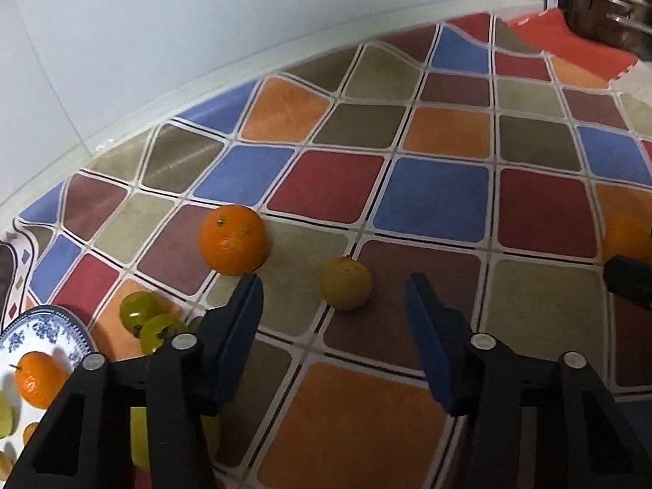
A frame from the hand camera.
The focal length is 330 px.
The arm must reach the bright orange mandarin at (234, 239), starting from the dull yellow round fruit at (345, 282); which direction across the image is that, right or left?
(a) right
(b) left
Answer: (b)
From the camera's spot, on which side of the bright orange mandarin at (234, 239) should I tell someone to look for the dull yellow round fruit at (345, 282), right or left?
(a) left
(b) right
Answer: (b)
